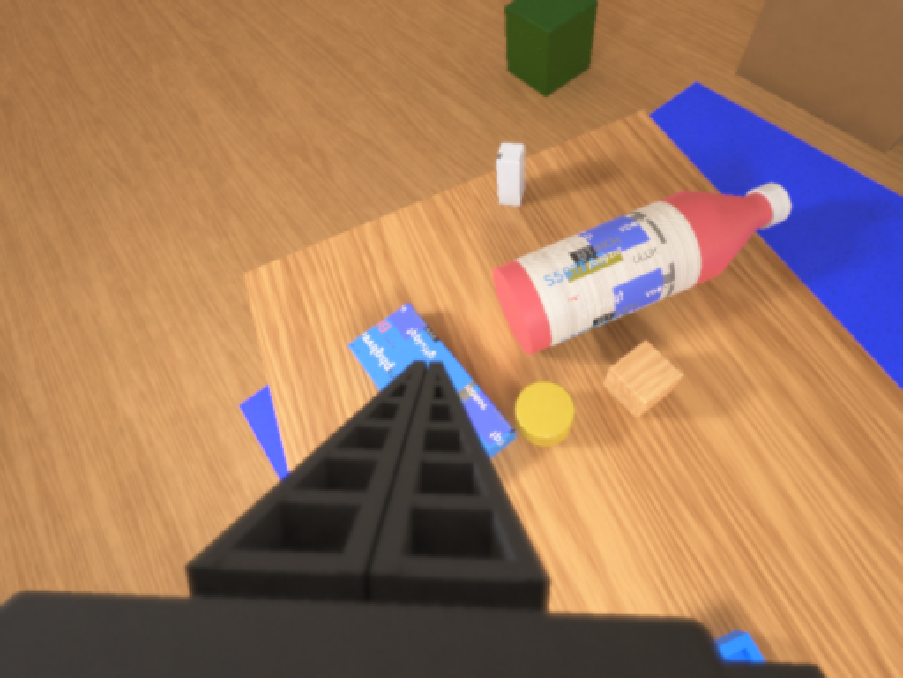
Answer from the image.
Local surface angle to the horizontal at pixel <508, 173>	90°
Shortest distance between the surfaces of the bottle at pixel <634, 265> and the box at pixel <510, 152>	8 centimetres
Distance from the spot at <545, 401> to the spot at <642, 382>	6 centimetres
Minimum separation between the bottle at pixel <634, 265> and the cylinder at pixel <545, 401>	2 centimetres
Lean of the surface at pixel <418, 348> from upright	90°
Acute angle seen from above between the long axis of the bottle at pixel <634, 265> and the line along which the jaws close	23°
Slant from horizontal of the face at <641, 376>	0°
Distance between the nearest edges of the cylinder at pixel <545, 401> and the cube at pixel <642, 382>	3 centimetres
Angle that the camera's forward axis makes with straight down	27°
